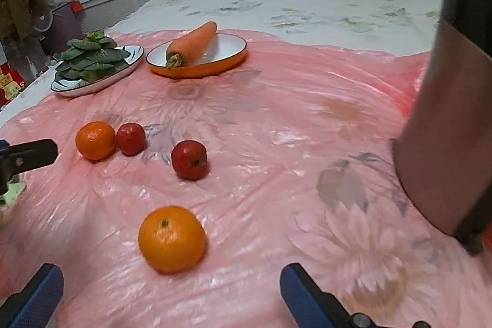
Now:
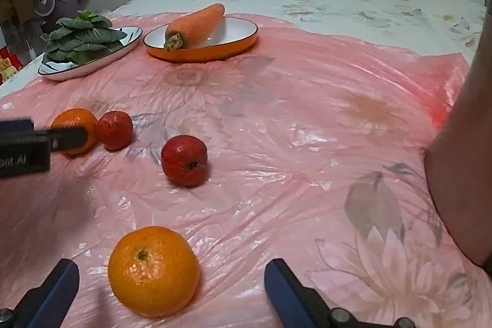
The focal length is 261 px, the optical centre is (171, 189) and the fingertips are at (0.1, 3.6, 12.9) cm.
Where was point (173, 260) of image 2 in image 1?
[187, 226]
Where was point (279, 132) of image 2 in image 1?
[263, 134]
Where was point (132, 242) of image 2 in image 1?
[155, 216]
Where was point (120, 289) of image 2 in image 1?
[149, 249]
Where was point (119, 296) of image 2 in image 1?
[148, 255]
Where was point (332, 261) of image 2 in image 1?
[304, 226]
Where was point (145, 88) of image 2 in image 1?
[152, 103]
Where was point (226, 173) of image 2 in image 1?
[222, 168]
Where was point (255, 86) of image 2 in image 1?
[244, 97]
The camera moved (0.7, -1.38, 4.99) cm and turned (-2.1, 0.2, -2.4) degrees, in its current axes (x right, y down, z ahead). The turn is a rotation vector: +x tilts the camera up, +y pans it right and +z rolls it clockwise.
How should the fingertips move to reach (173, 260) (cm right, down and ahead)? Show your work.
In image 1: (187, 226)
Lens distortion: small
Without the rotation = (187, 226) rotated by (2.1, -0.2, 2.4) degrees = (185, 217)
Disparity in y = 217 − 260 = -43 px
Pixels from centre = 217 − 189 = 28 px
Depth = (focal length × move down − pixels from centre × move ahead) / disparity = (261 × (-1.38) − 28 × 4.99) / (-43) = (-360.18 − 139.72) / (-43) = -499.9 / (-43) = 11.6 cm
Right of the camera = (x − centre x) × depth / focal length = (173 − 171) × 11.6 / 261 = 0.1 cm
Down from the camera = (y − centre y) × depth / focal length = (260 − 189) × 11.6 / 261 = 3.2 cm
Offset = (right, down, depth) − fingertips = (0.1, 3.2, 11.6) − (0.1, 3.6, 12.9) = (0.0, -0.4, -1.3) cm
Between the fingers? yes
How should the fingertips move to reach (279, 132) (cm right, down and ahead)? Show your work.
In image 1: (263, 134)
Lens distortion: too large to triangulate
Depth by eye ≈ 18.3 cm
Right of the camera ≈ 8.2 cm
Down from the camera ≈ -4.3 cm
Offset = (right, down, depth) − fingertips = (8.2, -4.3, 18.3) − (0.1, 3.6, 12.9) = (8.1, -7.9, 5.4) cm
Between the fingers? no
